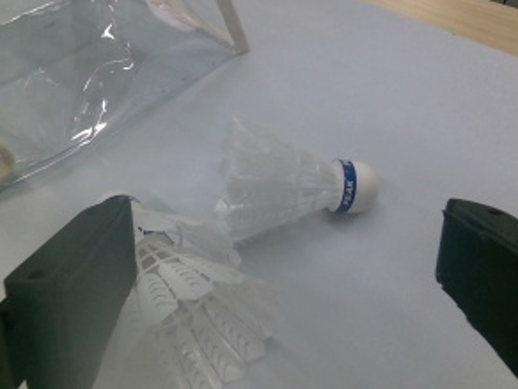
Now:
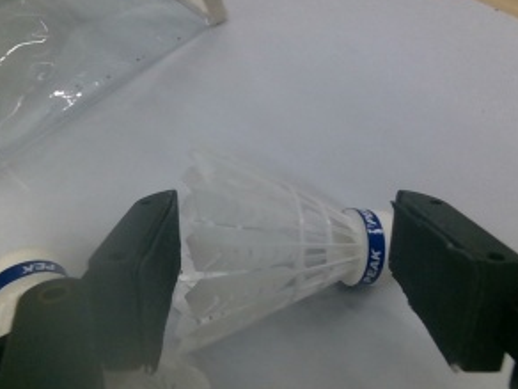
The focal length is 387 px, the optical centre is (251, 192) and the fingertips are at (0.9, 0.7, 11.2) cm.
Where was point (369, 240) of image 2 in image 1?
[345, 177]
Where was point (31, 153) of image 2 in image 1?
[112, 141]
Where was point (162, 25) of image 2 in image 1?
[200, 55]
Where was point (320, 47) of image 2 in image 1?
[319, 65]
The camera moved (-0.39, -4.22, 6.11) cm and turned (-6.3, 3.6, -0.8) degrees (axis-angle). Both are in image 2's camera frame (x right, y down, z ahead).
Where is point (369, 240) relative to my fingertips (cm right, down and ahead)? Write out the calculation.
Match in image 1: (345, 177)
Lens distortion: small
Without the rotation = (345, 177) rotated by (6.3, -3.6, 0.8) degrees = (321, 136)
Parallax in y = 136 − 240 = -104 px
Pixels from centre = 136 − 192 = -56 px
Depth = (focal length × move down − pixels from centre × move ahead) ÷ parallax = (387 × (-4.22) − (-56) × 6.11) ÷ (-104) = (-1633.14 − (-342.16)) ÷ (-104) = -1290.98 ÷ (-104) = 12.4 cm
Right of the camera = (x − centre x) × depth ÷ focal length = (369 − 251) × 12.4 ÷ 387 = 3.8 cm
Down from the camera = (y − centre y) × depth ÷ focal length = (240 − 192) × 12.4 ÷ 387 = 1.5 cm
From the fingertips = (right, down, depth) − fingertips = (3.8, 1.5, 12.4) − (0.9, 0.7, 11.2) = (2.9, 0.8, 1.2) cm
If I closed now, would that point be between the fingertips? maybe
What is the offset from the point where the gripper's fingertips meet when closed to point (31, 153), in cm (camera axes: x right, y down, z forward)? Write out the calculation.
Match in image 1: (112, 141)
Lens distortion: small
Without the rotation = (112, 141) rotated by (6.3, -3.6, 0.8) degrees = (82, 93)
Parallax in y = 93 − 153 = -60 px
Pixels from centre = 93 − 192 = -99 px
Depth = (focal length × move down − pixels from centre × move ahead) ÷ parallax = (387 × (-4.22) − (-99) × 6.11) ÷ (-60) = (-1633.14 − (-604.89)) ÷ (-60) = -1028.25 ÷ (-60) = 17.1 cm
Right of the camera = (x − centre x) × depth ÷ focal length = (31 − 251) × 17.1 ÷ 387 = -9.7 cm
Down from the camera = (y − centre y) × depth ÷ focal length = (153 − 192) × 17.1 ÷ 387 = -1.7 cm
From the fingertips = (right, down, depth) − fingertips = (-9.7, -1.7, 17.1) − (0.9, 0.7, 11.2) = (-10.6, -2.4, 5.9) cm
If I closed now, would that point be between the fingertips? no
